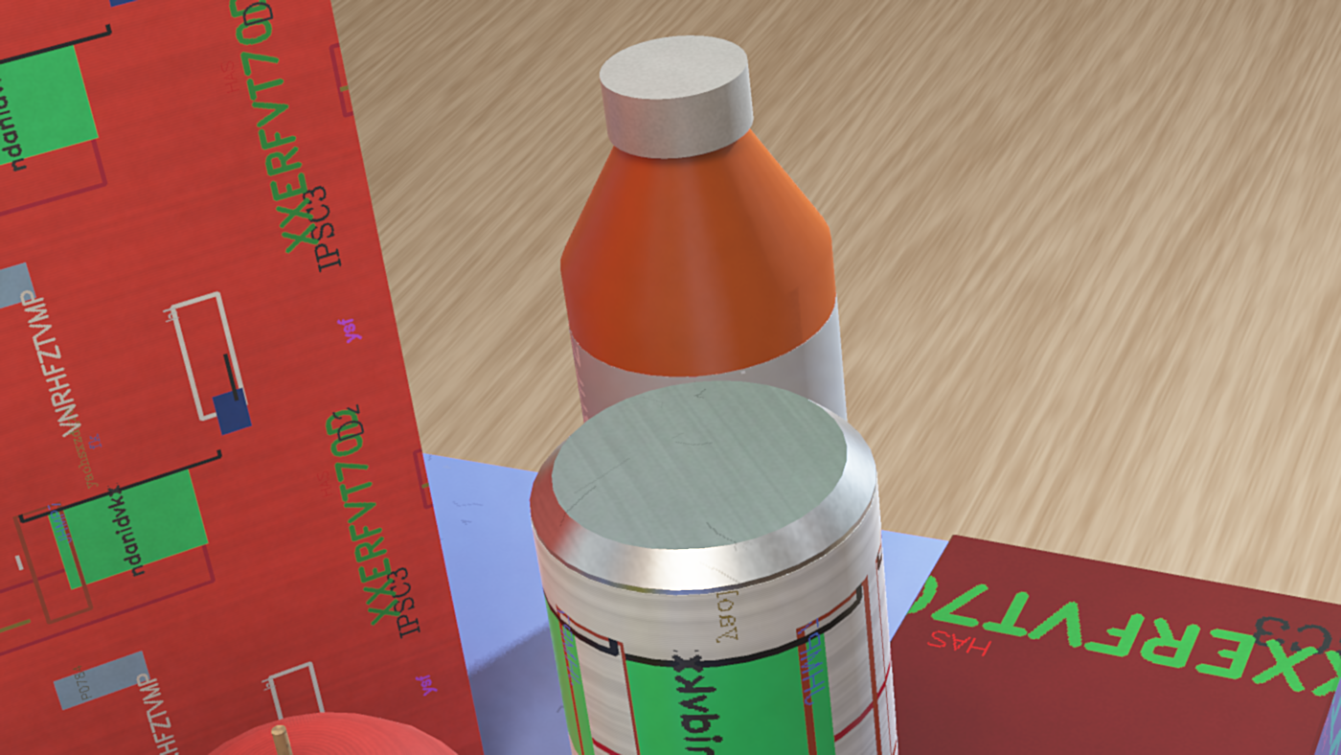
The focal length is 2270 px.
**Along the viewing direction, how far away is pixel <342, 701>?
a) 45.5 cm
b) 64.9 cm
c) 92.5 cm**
a

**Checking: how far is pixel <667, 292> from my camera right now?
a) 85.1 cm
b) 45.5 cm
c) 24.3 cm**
b

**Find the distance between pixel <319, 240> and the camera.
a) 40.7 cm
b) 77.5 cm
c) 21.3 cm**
a

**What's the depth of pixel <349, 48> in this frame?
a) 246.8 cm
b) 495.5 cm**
a

